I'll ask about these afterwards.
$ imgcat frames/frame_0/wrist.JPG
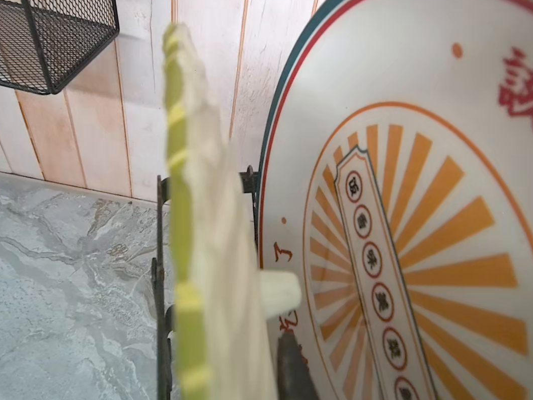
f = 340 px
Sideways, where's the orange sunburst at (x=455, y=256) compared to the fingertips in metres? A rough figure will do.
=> right 0.05
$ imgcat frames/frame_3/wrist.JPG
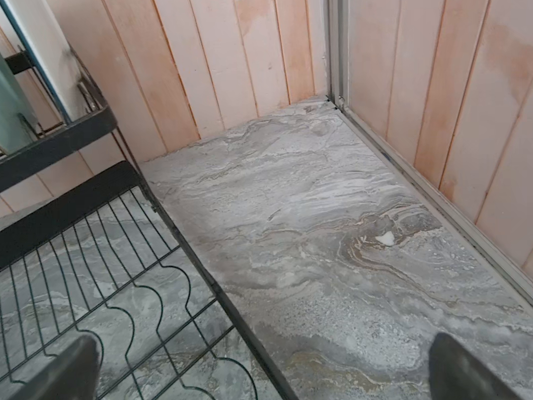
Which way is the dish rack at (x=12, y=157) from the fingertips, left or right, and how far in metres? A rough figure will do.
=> left 0.16
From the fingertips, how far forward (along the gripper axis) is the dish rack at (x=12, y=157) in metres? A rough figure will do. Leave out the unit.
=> 0.14
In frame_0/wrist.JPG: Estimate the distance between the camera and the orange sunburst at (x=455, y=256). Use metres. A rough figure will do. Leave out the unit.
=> 0.09
